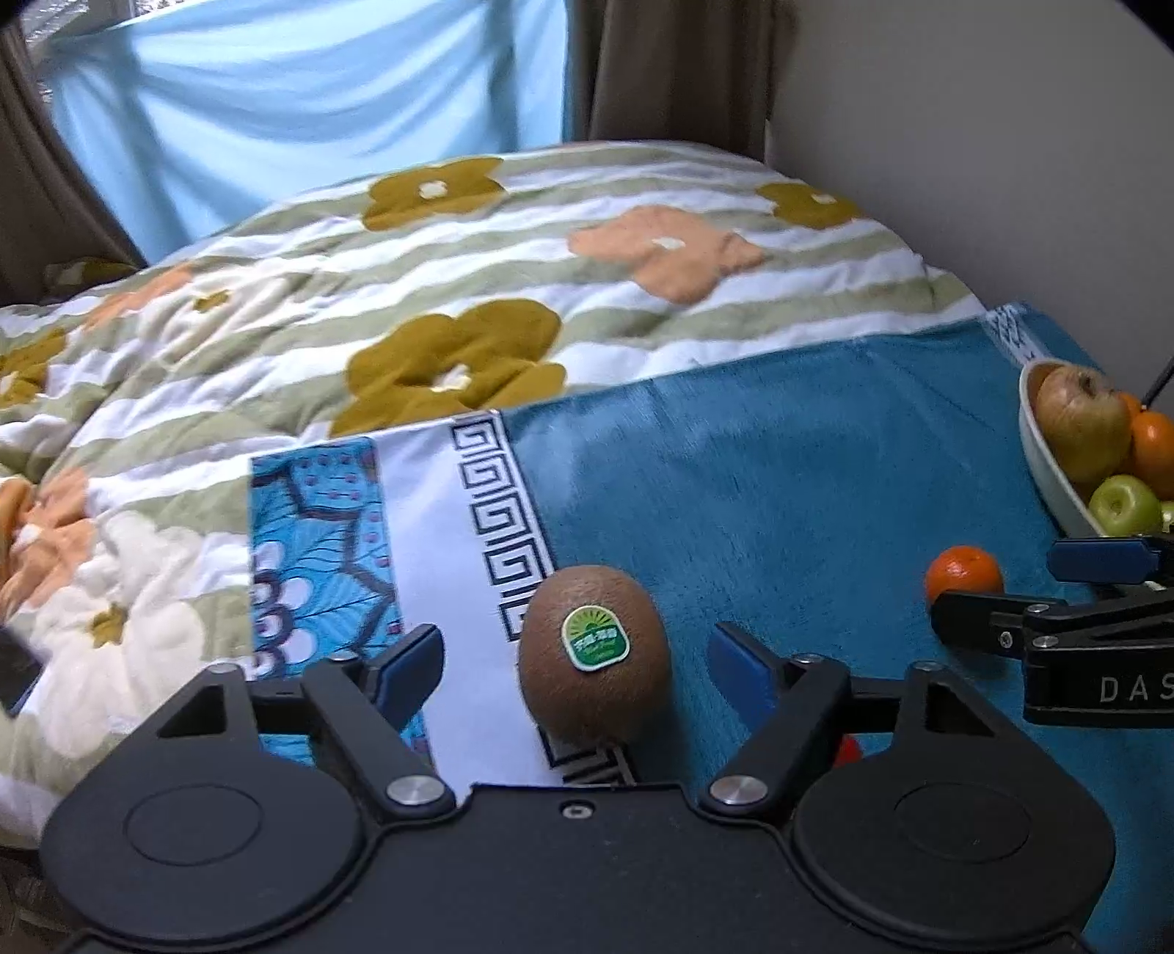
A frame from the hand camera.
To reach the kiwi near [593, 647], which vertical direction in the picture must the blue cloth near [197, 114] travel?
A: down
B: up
A
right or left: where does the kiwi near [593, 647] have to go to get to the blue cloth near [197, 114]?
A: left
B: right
A
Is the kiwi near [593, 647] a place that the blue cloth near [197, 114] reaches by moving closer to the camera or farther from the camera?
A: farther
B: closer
B
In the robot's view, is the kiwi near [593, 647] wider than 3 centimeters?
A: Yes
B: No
A
